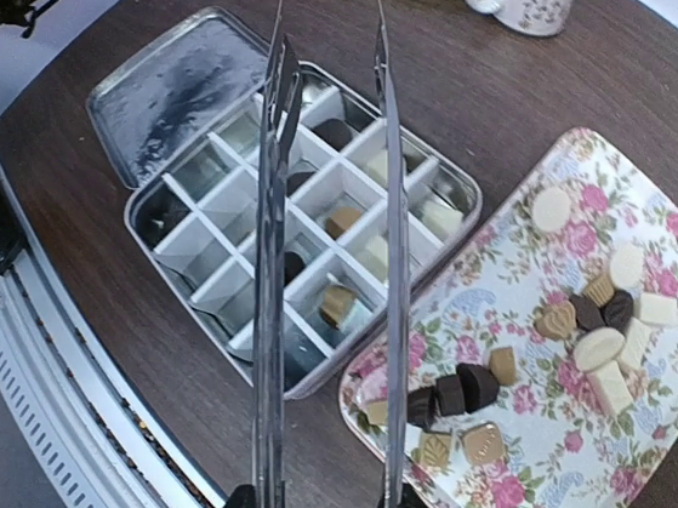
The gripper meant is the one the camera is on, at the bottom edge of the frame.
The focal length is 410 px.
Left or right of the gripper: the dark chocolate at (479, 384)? right
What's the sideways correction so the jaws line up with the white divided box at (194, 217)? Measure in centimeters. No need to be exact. 8 centimeters left
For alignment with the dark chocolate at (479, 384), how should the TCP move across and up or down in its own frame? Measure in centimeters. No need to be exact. 9 centimeters right / 6 centimeters down
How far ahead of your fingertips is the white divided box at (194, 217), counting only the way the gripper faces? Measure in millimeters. approx. 198 millimeters
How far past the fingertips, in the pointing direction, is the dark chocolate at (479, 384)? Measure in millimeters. approx. 118 millimeters
